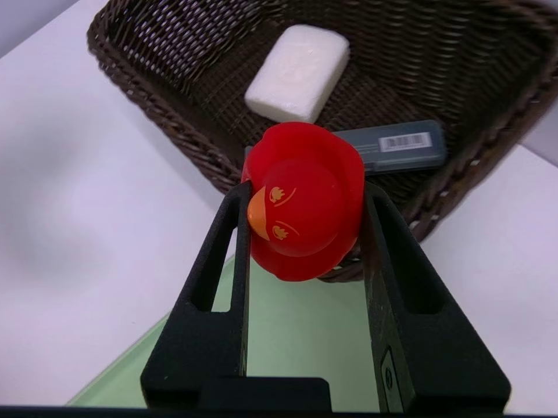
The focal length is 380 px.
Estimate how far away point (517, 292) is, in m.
0.251
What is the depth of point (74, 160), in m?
0.376
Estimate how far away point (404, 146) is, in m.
0.269
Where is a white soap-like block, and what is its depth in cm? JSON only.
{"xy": [293, 85], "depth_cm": 29.9}
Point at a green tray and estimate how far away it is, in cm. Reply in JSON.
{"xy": [308, 314], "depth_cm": 26.9}
